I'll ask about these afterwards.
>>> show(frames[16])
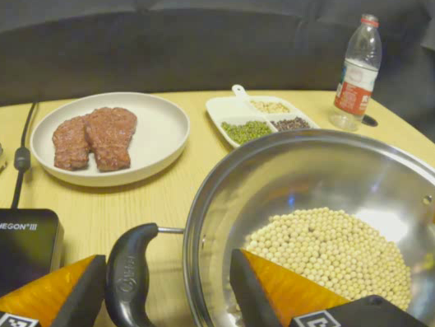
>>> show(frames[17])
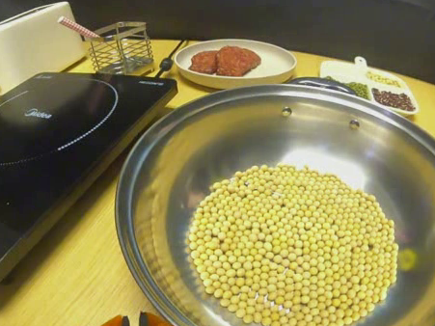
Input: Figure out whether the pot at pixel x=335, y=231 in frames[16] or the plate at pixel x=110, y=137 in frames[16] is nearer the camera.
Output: The pot
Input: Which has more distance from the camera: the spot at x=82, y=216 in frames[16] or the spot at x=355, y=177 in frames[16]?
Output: The spot at x=355, y=177 in frames[16]
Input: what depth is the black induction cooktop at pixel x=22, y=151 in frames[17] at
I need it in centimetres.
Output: 24.6 cm
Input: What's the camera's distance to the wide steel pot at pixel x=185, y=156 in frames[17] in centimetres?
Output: 25.3 cm
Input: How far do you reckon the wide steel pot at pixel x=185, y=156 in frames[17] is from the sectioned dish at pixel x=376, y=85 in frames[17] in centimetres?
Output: 39.5 cm
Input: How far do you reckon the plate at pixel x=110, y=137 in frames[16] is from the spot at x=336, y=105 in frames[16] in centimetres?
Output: 35.3 cm
